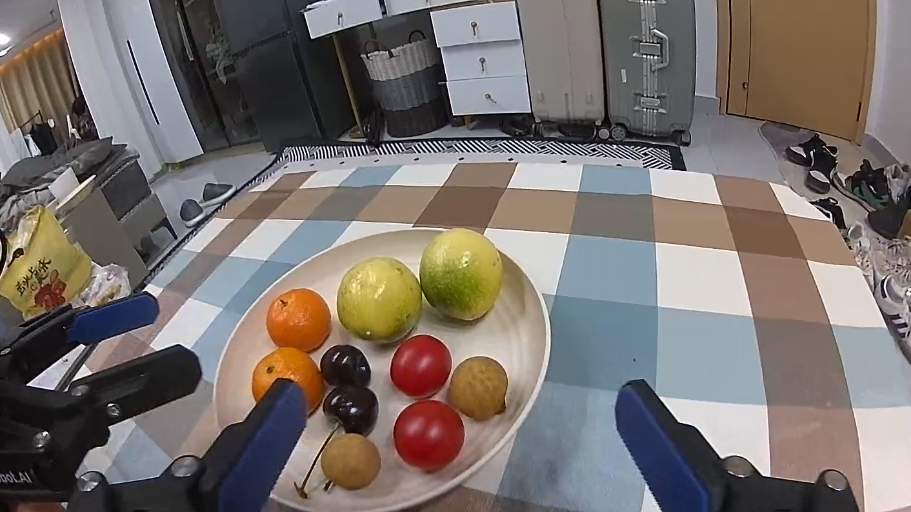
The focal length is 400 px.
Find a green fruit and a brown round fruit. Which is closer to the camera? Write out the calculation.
Green fruit: pixel (462, 268), depth ≈ 23.6 cm
Brown round fruit: pixel (476, 393), depth ≈ 19.4 cm
Depths: 19.4 < 23.6
Closer: brown round fruit
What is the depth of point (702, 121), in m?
1.658
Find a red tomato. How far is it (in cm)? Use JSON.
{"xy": [430, 428], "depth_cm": 17.4}
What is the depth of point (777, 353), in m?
0.192
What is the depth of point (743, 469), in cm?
6.1
